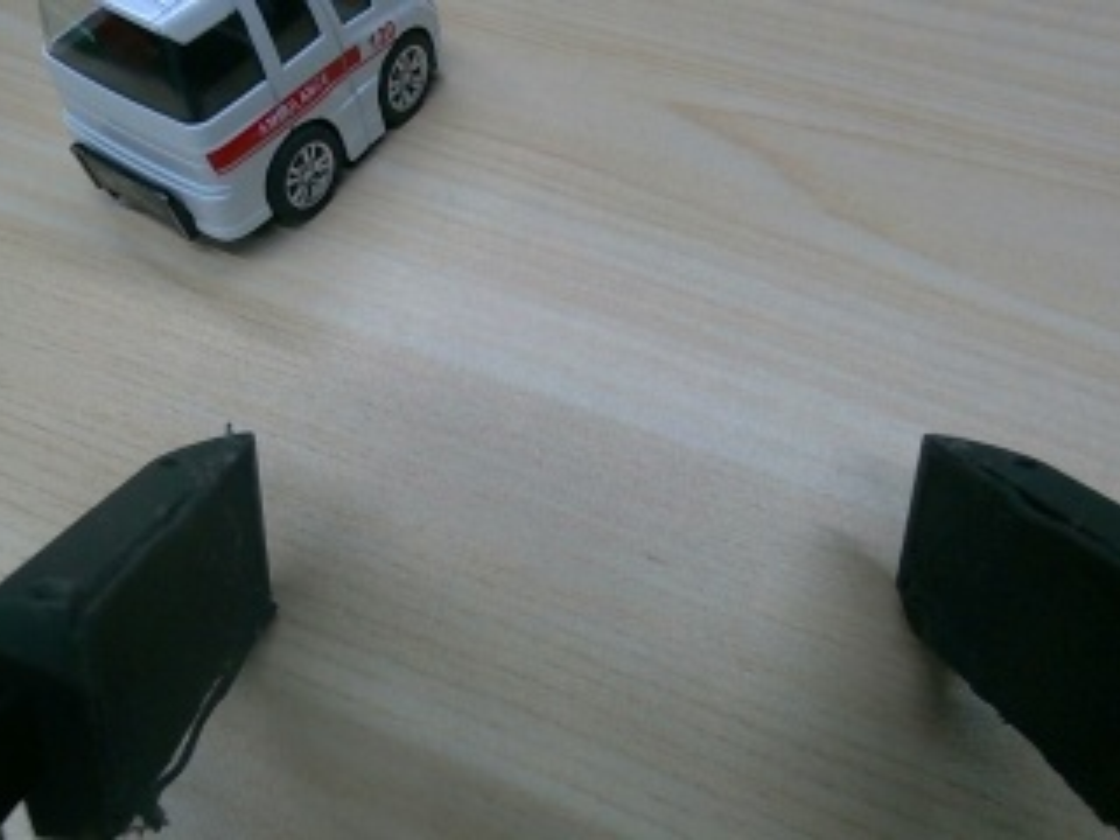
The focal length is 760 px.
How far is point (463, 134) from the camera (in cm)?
14.3
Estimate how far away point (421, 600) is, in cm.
10.0
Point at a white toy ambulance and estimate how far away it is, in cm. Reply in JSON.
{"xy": [232, 96], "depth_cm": 10.9}
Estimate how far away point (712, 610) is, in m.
0.10
